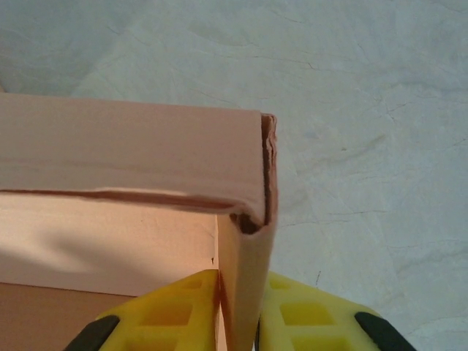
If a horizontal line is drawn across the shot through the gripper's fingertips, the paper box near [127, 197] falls above it.
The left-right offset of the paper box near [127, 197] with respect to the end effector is 2 cm to the left.
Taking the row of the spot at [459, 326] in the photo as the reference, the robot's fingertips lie above it.
